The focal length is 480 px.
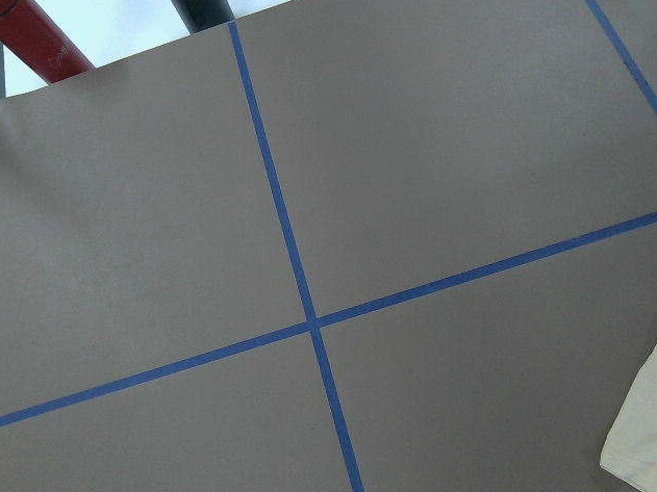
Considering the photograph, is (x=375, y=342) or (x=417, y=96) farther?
(x=417, y=96)

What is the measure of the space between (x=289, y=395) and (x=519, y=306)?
231 mm

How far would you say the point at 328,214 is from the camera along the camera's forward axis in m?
0.51

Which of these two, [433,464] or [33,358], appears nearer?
[433,464]

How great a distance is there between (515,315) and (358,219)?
178 millimetres

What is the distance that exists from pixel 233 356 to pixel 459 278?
0.23 m

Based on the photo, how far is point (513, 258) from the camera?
46.7cm

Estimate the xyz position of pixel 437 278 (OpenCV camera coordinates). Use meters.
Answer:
(0.107, 0.032, 0.472)

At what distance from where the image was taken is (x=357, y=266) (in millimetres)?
487

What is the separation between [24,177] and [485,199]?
0.53 metres

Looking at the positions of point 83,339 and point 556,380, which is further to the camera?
point 83,339

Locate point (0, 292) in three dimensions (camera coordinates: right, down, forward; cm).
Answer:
(-36.3, 5.2, 53.5)

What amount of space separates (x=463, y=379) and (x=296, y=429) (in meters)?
0.16

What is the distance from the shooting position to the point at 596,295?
44.6cm

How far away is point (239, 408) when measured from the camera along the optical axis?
0.46 meters

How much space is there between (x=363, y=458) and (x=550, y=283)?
236 mm

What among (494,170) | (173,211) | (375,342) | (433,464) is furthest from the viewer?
(173,211)

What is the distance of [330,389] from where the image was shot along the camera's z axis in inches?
17.87

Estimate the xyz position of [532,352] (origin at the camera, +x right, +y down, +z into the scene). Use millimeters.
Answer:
(185, 97, 439)

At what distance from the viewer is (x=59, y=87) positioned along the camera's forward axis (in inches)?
24.12

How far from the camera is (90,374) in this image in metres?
0.49

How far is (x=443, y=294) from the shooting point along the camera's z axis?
466 millimetres

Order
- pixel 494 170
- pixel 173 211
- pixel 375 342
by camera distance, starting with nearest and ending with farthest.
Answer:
1. pixel 375 342
2. pixel 494 170
3. pixel 173 211
